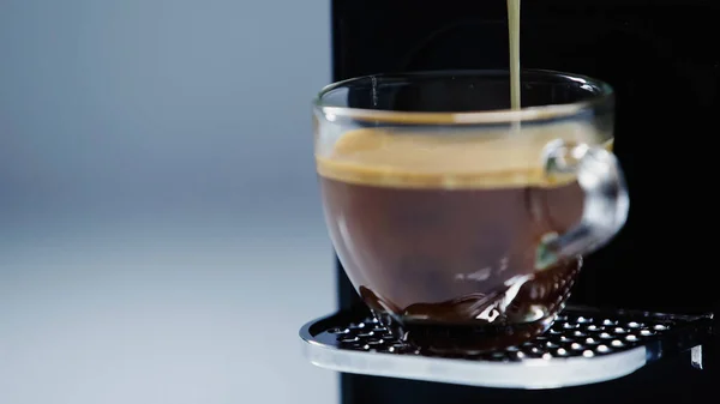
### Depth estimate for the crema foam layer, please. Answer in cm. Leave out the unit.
45.9

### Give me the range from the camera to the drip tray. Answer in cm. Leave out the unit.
45.8

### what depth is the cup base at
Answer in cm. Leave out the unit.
47.7

